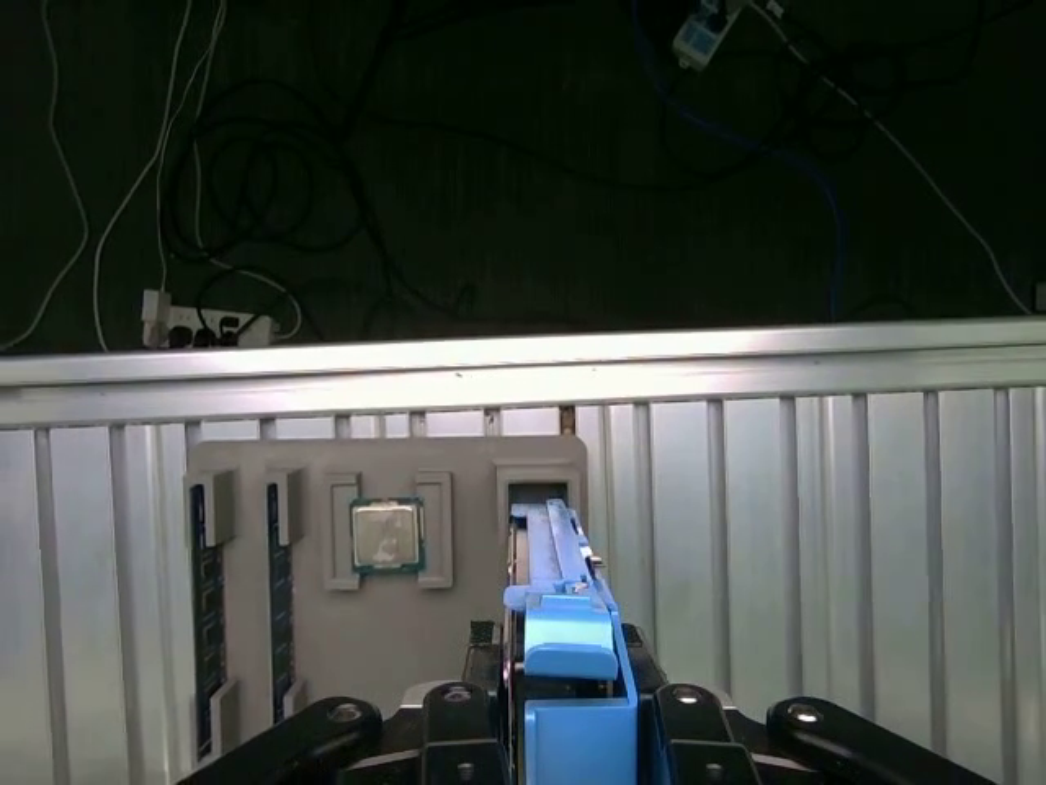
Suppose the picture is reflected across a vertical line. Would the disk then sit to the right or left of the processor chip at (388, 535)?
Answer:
Left
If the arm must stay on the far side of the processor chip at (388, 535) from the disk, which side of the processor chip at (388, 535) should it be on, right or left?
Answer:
Left
